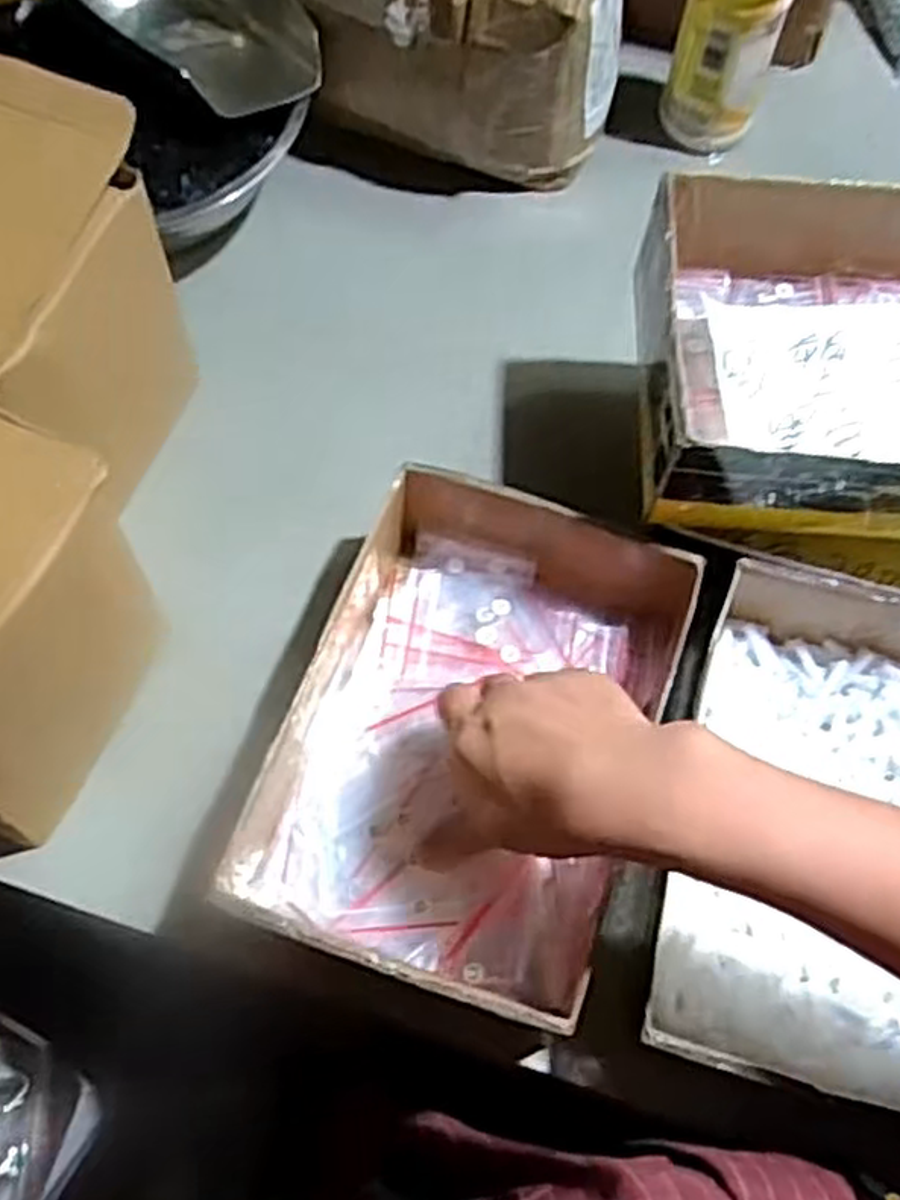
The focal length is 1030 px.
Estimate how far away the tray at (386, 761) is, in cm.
52.6
